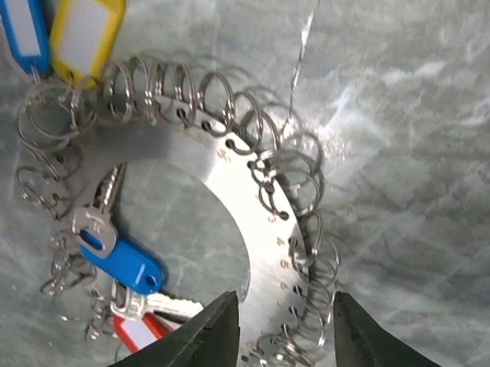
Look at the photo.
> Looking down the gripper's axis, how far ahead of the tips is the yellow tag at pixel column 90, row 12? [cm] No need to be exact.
about 9 cm
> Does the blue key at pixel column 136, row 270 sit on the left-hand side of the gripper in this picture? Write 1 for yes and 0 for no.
1
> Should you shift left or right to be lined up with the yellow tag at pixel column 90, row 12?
left
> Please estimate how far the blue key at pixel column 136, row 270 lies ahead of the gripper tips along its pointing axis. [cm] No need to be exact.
about 4 cm
